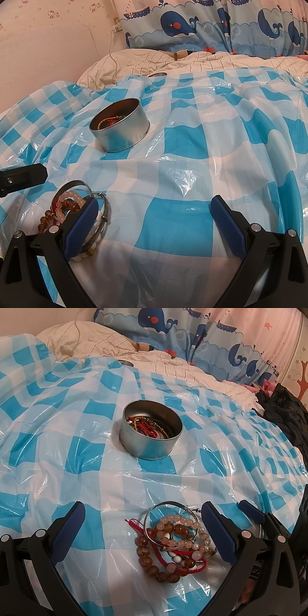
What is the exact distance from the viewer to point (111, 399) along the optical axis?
0.283 m

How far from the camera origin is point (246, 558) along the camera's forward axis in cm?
4.7

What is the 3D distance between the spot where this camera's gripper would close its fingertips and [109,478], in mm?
68

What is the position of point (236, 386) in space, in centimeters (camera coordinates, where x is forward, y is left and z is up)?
(85.8, -62.6, 55.3)

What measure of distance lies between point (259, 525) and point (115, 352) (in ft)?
3.134

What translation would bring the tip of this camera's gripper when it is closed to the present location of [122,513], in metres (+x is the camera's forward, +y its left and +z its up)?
(0.025, 0.023, -0.022)

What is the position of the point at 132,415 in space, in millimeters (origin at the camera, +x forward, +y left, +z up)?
(252, 37, 83)

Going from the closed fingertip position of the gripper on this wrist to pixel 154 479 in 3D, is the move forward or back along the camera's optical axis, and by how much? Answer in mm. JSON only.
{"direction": "forward", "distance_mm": 69}

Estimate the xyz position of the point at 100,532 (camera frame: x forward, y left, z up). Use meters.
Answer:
(0.121, 0.050, -0.067)

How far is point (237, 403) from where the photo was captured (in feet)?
1.905

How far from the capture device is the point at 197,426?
0.306m

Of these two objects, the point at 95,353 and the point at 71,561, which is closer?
the point at 71,561

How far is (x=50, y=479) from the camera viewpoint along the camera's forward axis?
0.147 metres

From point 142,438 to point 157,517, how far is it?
0.349 ft

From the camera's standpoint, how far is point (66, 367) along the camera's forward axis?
1.185 feet

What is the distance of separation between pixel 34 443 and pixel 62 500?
0.332 ft

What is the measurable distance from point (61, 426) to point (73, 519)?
0.168 m

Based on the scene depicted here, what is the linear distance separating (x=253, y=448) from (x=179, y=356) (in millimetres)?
901

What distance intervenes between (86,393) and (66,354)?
0.515 m

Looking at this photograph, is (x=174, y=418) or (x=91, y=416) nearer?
(x=91, y=416)

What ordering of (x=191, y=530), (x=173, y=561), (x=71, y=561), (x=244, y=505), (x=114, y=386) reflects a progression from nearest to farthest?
1. (x=71, y=561)
2. (x=173, y=561)
3. (x=191, y=530)
4. (x=244, y=505)
5. (x=114, y=386)

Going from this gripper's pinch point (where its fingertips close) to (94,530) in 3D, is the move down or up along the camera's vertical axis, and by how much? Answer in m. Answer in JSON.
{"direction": "down", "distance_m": 0.030}

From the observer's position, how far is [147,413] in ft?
0.874

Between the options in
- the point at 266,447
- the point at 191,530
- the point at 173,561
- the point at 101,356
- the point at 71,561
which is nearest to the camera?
the point at 71,561

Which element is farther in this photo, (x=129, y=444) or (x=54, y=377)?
(x=54, y=377)

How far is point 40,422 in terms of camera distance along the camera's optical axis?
0.173 metres

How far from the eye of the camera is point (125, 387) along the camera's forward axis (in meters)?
0.322
